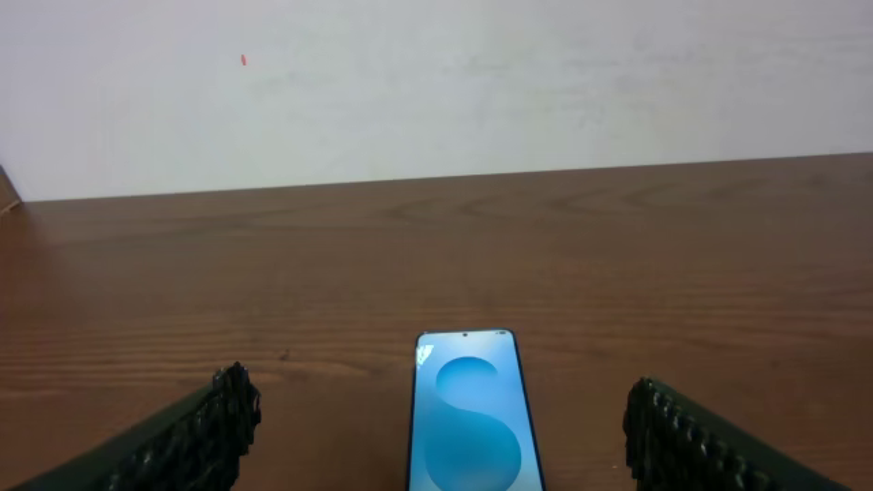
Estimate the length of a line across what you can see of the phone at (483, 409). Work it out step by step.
True size ≈ 7.3 cm
Endpoints: (412, 409), (528, 409)
Apparent size = 528 - 412 = 116 px
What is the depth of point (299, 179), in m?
0.603
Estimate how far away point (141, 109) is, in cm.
54.5
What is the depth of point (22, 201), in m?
0.600
